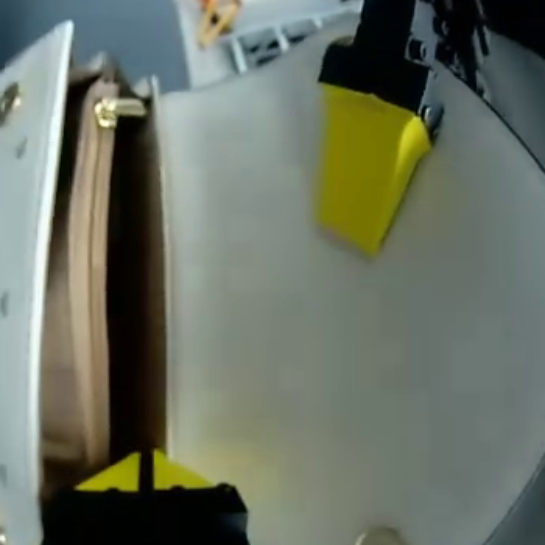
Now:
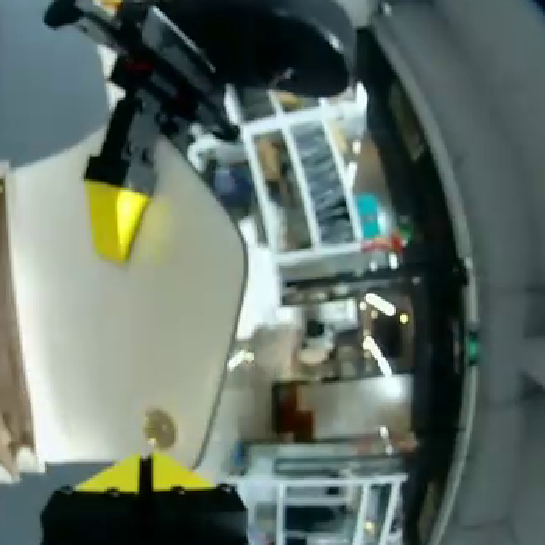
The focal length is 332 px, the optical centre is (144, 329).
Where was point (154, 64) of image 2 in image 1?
moved
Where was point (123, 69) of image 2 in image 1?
moved
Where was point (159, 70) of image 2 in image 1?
moved
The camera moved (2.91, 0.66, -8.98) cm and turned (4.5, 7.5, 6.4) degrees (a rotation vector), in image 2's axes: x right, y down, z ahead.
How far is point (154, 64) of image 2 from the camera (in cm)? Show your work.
In image 1: it moved, so can't triangulate
Depth by eye ≈ 11.4 cm
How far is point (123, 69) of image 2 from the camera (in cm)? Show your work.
In image 1: it moved, so can't triangulate
Depth by eye ≈ 12.0 cm
